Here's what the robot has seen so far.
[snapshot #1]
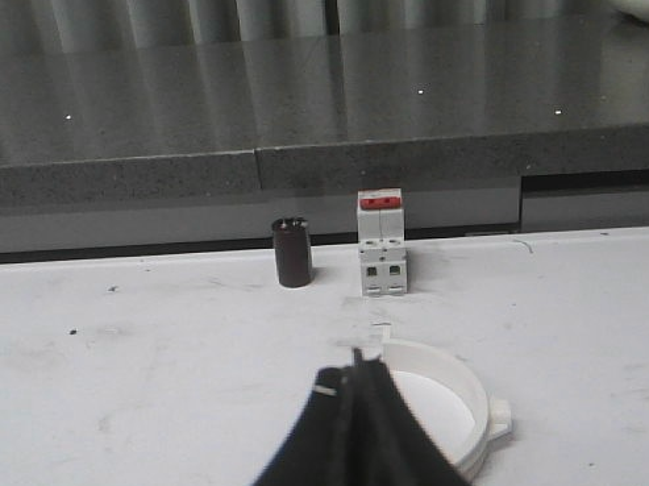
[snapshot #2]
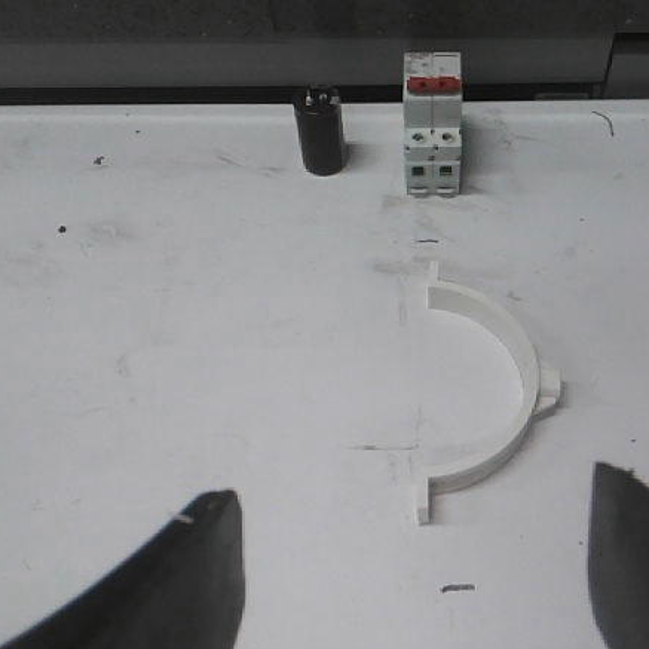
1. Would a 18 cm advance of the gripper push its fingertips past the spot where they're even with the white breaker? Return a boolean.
False
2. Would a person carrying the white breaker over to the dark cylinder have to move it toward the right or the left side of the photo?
Left
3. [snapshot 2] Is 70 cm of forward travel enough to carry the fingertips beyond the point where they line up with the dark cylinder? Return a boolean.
True
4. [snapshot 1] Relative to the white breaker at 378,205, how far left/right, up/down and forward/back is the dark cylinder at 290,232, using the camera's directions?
Left 6.8 cm, down 2.0 cm, forward 1.6 cm
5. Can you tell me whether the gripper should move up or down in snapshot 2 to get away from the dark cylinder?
Down
